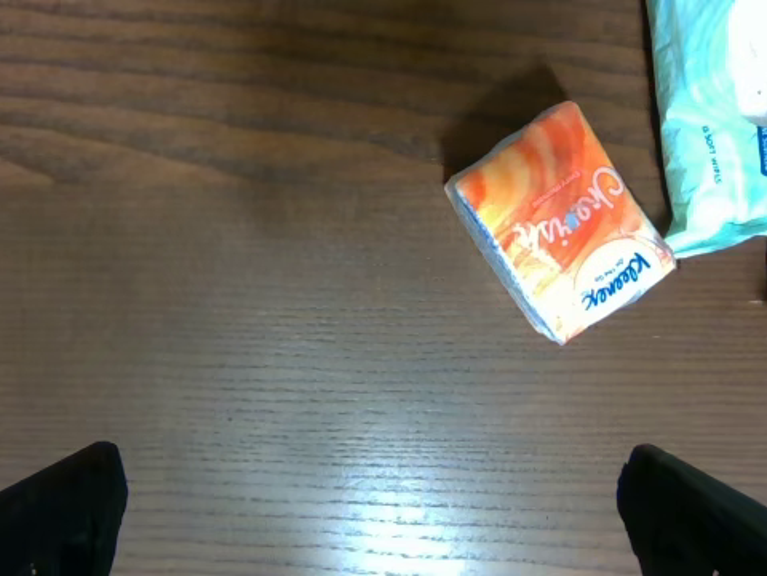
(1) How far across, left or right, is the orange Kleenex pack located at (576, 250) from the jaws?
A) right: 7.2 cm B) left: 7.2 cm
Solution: A
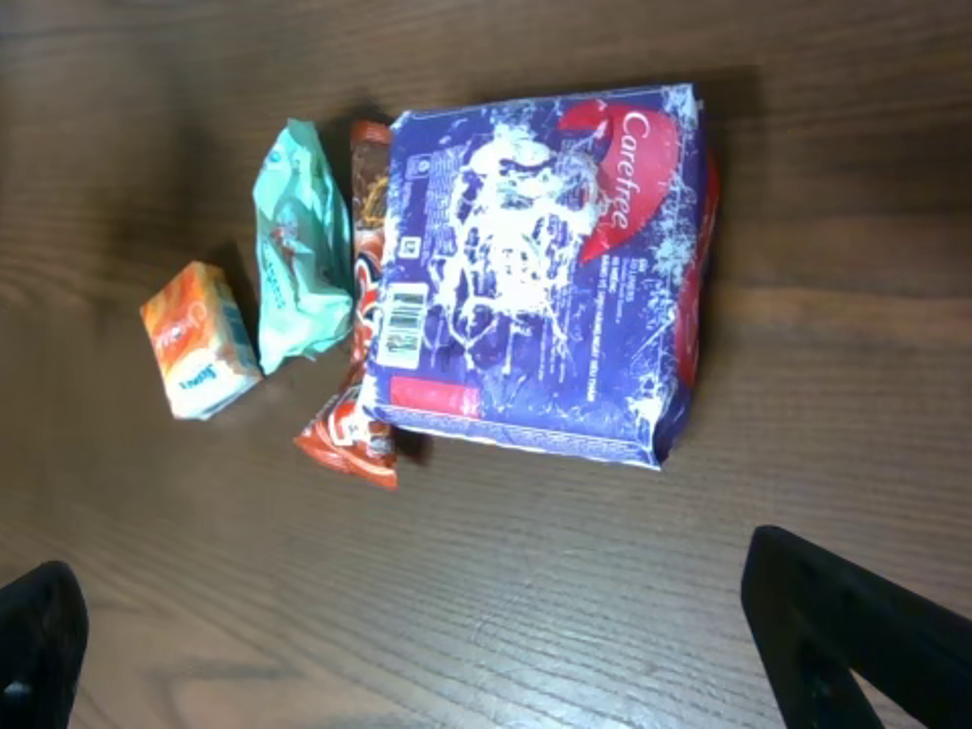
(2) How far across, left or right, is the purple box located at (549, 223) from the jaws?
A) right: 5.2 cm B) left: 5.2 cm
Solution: A
